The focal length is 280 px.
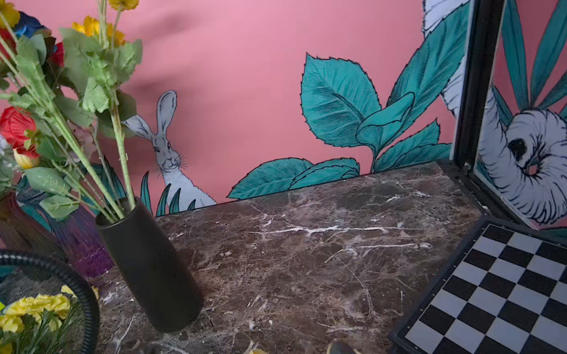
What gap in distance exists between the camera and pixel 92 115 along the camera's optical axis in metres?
0.36

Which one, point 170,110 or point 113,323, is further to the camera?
point 170,110

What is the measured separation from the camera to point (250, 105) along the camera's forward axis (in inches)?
24.85

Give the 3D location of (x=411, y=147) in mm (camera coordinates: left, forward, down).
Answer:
(-285, 697, -60)

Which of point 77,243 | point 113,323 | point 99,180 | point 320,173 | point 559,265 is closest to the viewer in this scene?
point 99,180

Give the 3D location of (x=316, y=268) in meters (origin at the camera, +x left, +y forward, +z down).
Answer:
(-0.054, 0.485, 0.150)

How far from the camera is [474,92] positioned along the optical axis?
23.95 inches

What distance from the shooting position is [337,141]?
683 millimetres

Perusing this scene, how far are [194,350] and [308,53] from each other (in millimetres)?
549

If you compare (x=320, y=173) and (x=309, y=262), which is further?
(x=320, y=173)

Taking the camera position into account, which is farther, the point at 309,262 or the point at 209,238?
the point at 209,238

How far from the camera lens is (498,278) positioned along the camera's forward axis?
0.38m

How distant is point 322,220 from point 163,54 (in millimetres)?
466

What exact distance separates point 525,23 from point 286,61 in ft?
1.22

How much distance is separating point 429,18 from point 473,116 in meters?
0.20

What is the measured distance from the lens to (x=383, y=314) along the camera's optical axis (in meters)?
0.41

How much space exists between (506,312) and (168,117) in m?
0.66

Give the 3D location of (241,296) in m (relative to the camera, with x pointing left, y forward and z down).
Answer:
(0.074, 0.462, 0.195)

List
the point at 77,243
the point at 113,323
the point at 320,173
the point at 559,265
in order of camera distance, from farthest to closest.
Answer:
the point at 320,173, the point at 77,243, the point at 113,323, the point at 559,265

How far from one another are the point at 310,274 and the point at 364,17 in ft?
1.48

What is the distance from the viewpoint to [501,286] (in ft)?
1.23

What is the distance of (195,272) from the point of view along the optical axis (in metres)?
0.53

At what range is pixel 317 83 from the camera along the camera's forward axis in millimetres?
617
